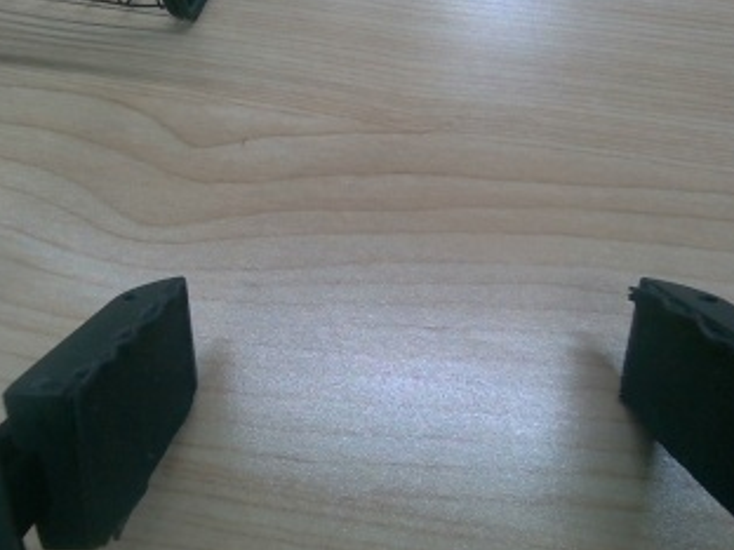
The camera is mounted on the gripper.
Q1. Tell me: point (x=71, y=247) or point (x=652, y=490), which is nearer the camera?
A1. Point (x=652, y=490)

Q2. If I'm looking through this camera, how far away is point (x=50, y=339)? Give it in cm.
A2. 10.6 cm

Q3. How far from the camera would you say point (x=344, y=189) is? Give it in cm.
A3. 12.4 cm

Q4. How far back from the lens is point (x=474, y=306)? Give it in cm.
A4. 11.0 cm

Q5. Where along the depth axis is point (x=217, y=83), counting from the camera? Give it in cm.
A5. 14.1 cm

